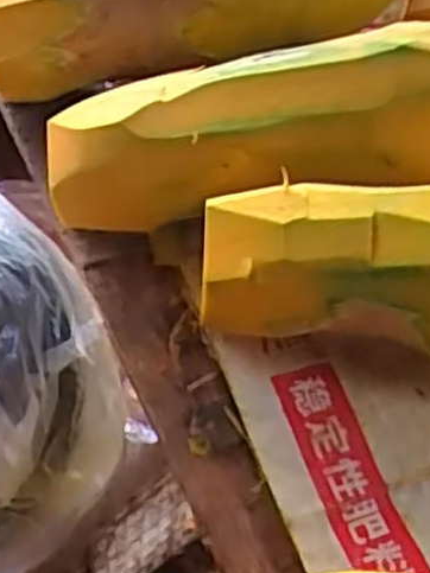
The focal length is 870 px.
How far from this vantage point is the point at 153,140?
1.656 feet

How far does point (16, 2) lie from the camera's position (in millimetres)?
567

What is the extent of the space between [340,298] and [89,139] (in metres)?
0.171

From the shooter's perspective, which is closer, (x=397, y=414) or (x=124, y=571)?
(x=397, y=414)

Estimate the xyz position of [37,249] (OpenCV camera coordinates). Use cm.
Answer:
(-7.7, -1.6, 37.7)

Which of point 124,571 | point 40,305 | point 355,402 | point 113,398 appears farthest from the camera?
point 124,571

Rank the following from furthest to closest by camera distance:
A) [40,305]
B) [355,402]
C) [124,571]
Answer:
[124,571]
[355,402]
[40,305]

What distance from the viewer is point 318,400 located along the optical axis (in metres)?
0.512

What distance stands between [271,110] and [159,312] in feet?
0.453

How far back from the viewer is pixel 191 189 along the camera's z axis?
20.36 inches

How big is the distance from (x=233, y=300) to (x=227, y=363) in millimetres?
54

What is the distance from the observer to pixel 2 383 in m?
0.357

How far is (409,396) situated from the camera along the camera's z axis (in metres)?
0.520

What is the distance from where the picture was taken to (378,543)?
47.2 centimetres

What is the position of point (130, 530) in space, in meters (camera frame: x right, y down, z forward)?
(-0.061, 0.177, 0.617)

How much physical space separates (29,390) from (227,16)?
0.945ft

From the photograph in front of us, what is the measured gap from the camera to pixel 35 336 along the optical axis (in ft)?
1.217

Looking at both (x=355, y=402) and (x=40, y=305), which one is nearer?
(x=40, y=305)

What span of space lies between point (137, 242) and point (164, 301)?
0.141 feet

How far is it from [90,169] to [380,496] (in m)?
0.250

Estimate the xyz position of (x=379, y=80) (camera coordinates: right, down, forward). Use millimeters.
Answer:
(92, -115, 510)

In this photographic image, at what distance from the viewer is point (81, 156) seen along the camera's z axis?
20.11 inches

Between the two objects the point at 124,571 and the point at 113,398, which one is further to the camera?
the point at 124,571
